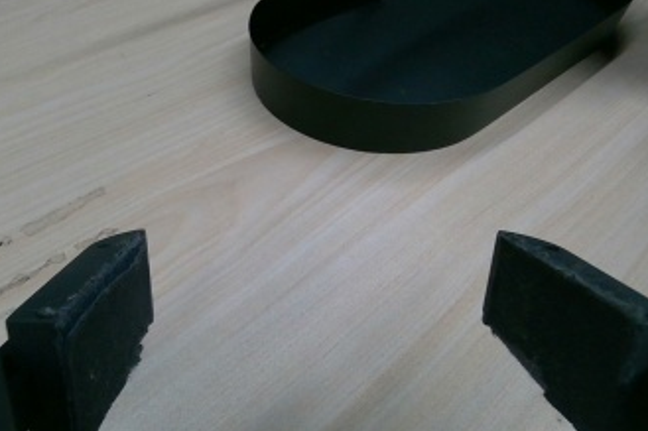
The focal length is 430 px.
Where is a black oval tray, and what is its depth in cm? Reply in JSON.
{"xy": [390, 69], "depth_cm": 26.7}
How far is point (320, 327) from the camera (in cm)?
16.5
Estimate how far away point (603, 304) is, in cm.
6.8
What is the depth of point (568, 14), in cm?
31.3
